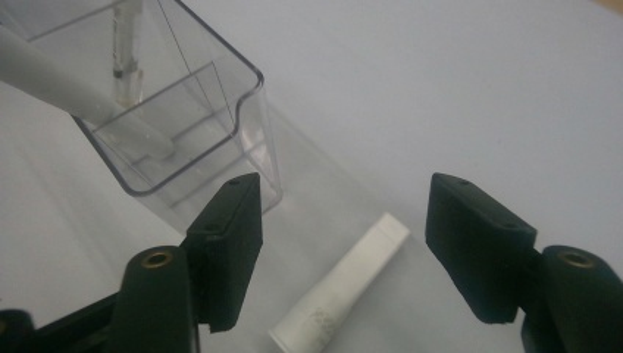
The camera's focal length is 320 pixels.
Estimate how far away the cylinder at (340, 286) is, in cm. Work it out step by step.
Physical span ≈ 1.9 cm
Edges: (327, 273), (356, 301)
Apparent span = sqrt((356 - 327)^2 + (301 - 273)^2) = 40 px
Distance from the camera = focal length * physical span / apparent span = 320 * 1.9 / 40 = 15.2 cm
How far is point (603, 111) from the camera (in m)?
0.24
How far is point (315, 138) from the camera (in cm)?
22.4
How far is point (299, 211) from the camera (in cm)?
19.9
